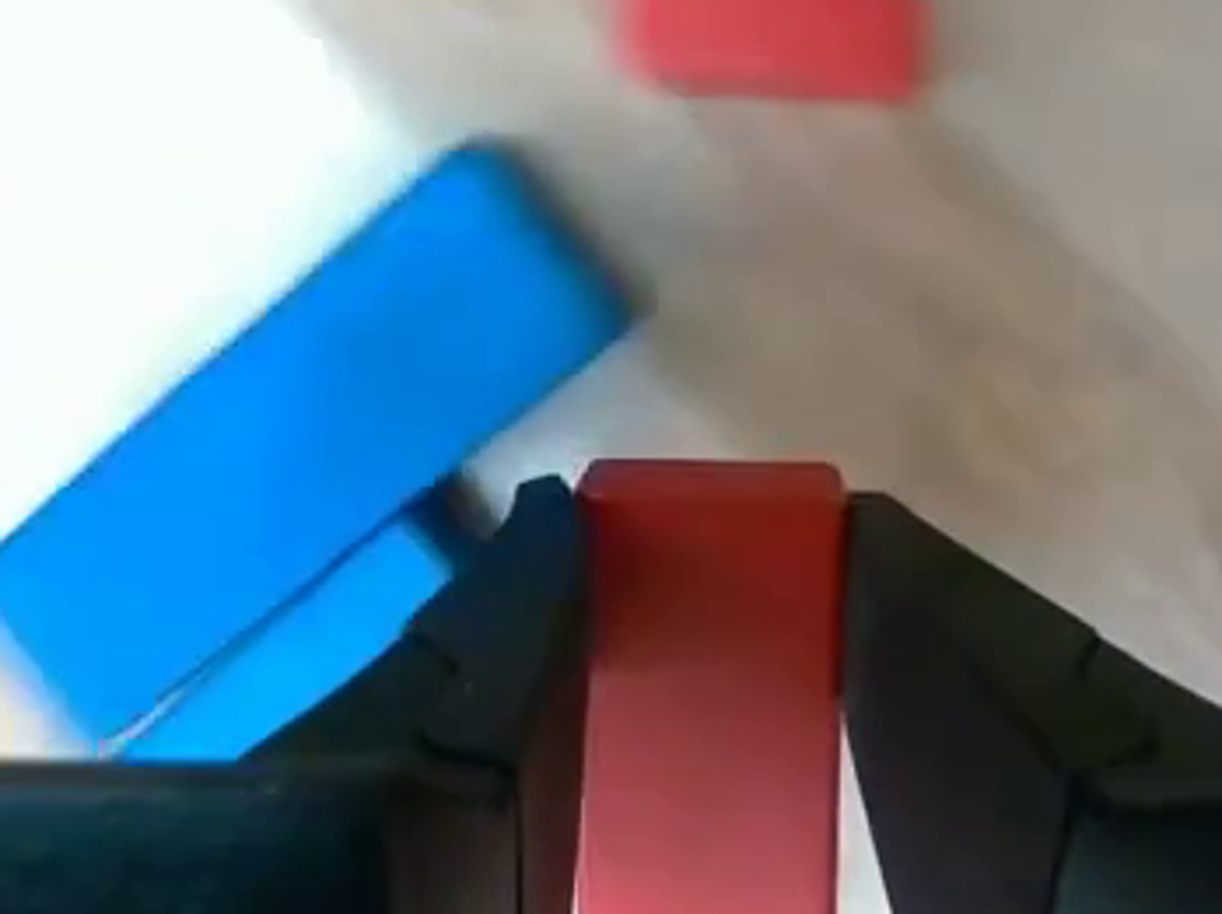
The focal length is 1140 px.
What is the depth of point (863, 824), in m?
0.148
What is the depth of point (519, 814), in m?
0.061
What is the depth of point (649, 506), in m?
0.099
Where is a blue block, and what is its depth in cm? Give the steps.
Location: (306, 492)
Edges: (222, 347), (369, 529)
Size in pixels = √((369 − 222)² + (529 − 347)²) = 234 px
Actual size ≈ 2.9 cm
Depth = focal length × actual size / size in pixels = 1140 × 2.9 / 234 = 14.1 cm
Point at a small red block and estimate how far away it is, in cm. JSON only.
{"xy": [705, 649], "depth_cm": 10.0}
